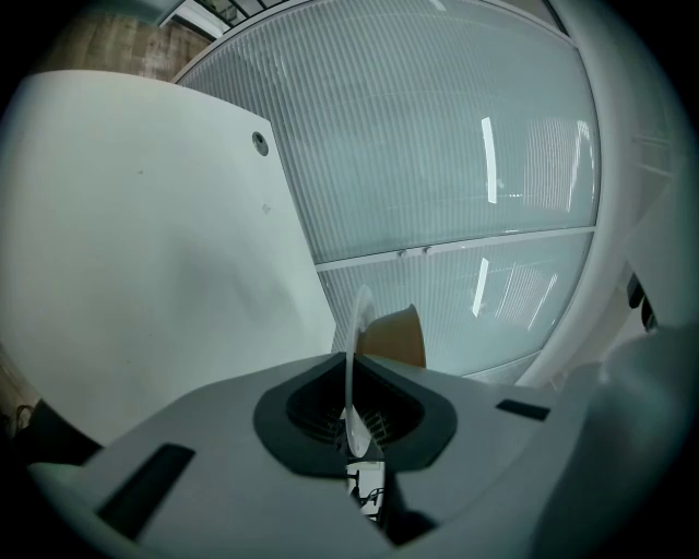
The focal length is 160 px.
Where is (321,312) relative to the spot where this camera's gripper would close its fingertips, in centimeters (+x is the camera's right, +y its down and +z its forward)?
(-11.1, 7.8, 49.8)

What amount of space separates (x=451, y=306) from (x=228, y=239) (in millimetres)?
894

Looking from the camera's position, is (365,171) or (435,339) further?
(435,339)

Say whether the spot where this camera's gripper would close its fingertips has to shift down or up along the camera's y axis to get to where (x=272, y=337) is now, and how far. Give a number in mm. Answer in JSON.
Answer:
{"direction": "down", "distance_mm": 75}

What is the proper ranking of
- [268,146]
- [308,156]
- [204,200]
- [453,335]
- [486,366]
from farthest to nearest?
1. [486,366]
2. [453,335]
3. [308,156]
4. [268,146]
5. [204,200]

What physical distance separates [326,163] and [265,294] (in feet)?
1.54

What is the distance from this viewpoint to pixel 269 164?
1.195ft

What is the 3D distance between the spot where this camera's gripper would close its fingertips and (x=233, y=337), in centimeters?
23.1

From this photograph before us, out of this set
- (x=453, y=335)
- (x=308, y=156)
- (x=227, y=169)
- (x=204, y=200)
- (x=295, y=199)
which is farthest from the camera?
(x=453, y=335)

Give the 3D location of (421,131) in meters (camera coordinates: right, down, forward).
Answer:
(0.238, -0.485, 0.414)

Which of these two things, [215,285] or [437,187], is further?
[437,187]

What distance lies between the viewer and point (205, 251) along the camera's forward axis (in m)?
0.20

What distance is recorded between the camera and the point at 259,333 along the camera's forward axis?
287mm

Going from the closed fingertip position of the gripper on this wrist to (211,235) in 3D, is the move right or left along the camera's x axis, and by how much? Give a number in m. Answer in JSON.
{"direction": "left", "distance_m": 0.221}

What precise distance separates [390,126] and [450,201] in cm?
33.4

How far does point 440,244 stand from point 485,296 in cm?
42.6

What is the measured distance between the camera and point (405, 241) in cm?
61.1

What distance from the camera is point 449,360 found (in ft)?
3.18

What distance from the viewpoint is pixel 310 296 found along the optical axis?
53.7 cm

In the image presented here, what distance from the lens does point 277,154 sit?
0.41 m

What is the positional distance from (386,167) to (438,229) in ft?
0.98

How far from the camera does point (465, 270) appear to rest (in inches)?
25.19

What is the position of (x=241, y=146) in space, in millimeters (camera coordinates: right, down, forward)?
(-231, -284, 263)

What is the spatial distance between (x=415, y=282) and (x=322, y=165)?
1.925 ft

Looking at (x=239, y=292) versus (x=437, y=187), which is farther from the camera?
(x=437, y=187)

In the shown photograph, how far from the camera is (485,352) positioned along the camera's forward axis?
921 mm

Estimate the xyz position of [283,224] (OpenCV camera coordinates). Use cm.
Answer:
(-17.9, -14.7, 42.3)
